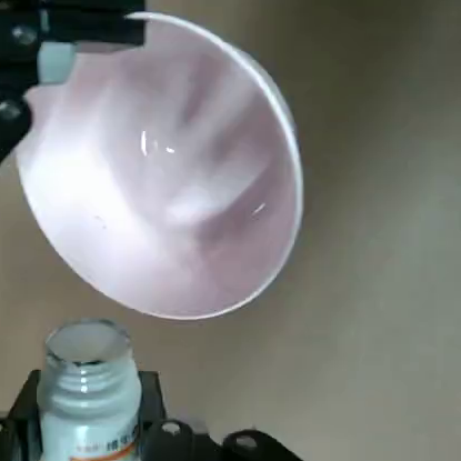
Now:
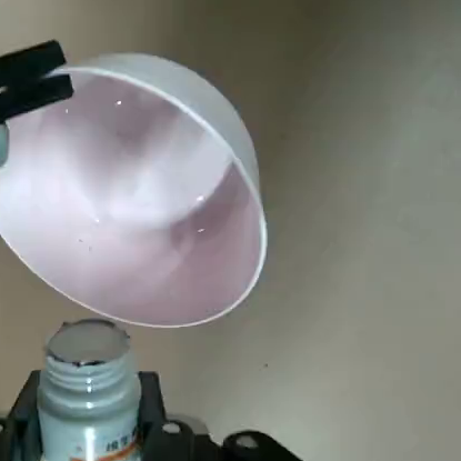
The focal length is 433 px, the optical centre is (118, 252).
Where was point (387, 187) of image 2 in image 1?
[404, 259]
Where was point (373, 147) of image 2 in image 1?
[394, 217]
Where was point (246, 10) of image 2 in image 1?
[284, 69]
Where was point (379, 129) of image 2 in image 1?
[401, 200]
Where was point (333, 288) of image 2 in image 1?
[338, 357]
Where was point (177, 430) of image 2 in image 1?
on the gripper
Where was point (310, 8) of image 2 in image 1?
[345, 76]
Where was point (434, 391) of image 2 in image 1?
out of view
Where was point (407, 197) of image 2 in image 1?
[424, 273]
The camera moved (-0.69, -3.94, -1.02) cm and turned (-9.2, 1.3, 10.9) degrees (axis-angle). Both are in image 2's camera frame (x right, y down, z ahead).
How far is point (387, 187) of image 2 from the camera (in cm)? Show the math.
Same point in image 1: (404, 259)
Lens distortion: small
Without the rotation = (404, 259) rotated by (9.2, -1.3, -10.9) degrees = (385, 136)
Parallax in y = 136 - 187 = -51 px
Pixels from centre = 136 - 252 = -116 px
Depth = (focal length × move down - pixels from centre × move ahead) / parallax = (433 × (-3.94) - (-116) × (-1.02)) / (-51) = (-1706.02 - 118.32) / (-51) = -1824.34 / (-51) = 35.8 cm
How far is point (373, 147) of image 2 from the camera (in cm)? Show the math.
Same point in image 1: (394, 217)
Lens distortion: small
Without the rotation = (394, 217) rotated by (9.2, -1.3, -10.9) degrees = (372, 94)
Parallax in y = 94 - 147 = -53 px
Pixels from centre = 94 - 252 = -158 px
Depth = (focal length × move down - pixels from centre × move ahead) / parallax = (433 × (-3.94) - (-158) × (-1.02)) / (-53) = (-1706.02 - 161.16) / (-53) = -1867.18 / (-53) = 35.2 cm
